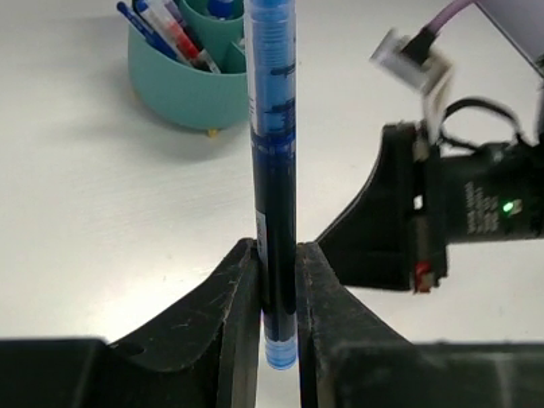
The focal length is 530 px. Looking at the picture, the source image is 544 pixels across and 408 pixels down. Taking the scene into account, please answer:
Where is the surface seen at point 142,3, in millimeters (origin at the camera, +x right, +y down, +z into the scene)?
(-108, -167, 439)

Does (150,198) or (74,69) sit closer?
(150,198)

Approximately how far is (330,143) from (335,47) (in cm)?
17.2

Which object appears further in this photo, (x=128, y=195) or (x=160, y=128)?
(x=160, y=128)

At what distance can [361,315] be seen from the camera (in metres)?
0.090

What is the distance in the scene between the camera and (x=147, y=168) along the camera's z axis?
50.1cm

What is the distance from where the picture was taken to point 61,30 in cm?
57.1

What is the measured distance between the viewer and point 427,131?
0.302m

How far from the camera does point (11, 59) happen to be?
529mm

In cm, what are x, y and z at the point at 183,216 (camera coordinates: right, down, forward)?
(-7.9, 1.1, 48.3)

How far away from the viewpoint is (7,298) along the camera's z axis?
15.84 inches

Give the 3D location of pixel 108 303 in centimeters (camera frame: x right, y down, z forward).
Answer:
(-12.8, 7.8, 42.1)

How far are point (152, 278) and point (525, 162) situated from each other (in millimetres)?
298

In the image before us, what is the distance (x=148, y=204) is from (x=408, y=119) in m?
0.345

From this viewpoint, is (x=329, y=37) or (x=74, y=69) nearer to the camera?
(x=74, y=69)

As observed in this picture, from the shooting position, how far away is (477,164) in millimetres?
296

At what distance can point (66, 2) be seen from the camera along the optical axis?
1.961 feet

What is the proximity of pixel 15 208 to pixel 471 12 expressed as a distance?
75.0cm

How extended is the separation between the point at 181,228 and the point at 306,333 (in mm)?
402

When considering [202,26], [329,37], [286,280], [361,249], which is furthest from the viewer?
[329,37]

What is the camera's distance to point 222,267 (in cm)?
12.0

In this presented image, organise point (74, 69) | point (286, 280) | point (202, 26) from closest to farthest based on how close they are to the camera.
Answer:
point (286, 280), point (202, 26), point (74, 69)
